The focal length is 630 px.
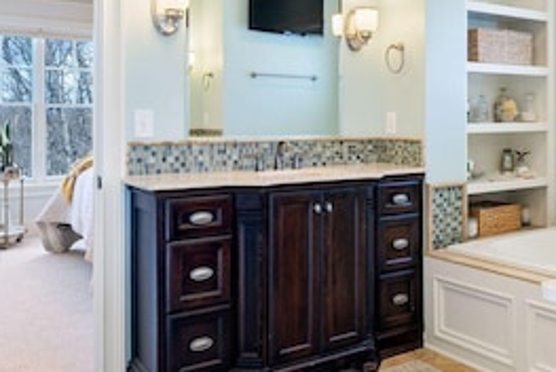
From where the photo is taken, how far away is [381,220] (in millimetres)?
3139

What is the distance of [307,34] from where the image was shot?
3.56 meters

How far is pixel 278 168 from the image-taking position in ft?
11.2

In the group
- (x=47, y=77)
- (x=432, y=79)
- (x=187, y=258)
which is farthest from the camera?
(x=47, y=77)

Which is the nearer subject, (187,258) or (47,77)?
(187,258)

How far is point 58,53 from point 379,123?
4751mm

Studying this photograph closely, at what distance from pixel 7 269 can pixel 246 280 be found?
3479mm

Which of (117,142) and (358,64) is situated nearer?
(117,142)

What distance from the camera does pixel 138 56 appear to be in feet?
10.1

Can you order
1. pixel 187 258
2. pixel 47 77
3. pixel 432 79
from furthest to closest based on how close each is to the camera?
pixel 47 77
pixel 432 79
pixel 187 258

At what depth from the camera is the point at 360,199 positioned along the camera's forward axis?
3037 millimetres

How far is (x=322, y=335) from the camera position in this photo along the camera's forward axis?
299cm

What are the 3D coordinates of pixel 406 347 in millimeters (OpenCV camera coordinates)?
(683, 841, 3268)

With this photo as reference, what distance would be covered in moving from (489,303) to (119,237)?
5.61 feet

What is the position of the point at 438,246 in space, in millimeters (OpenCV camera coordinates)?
(880, 329, 3354)

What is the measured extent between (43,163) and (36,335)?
3.64 meters

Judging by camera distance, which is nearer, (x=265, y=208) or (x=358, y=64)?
(x=265, y=208)

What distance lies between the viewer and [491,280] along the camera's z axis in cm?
287

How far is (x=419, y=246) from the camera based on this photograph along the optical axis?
3.28m

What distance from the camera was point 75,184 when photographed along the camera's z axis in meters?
5.82

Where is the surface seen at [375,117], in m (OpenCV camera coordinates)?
(0.57, -0.40, 3.62)

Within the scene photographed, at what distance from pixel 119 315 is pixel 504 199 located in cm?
235

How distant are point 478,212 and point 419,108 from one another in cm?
79
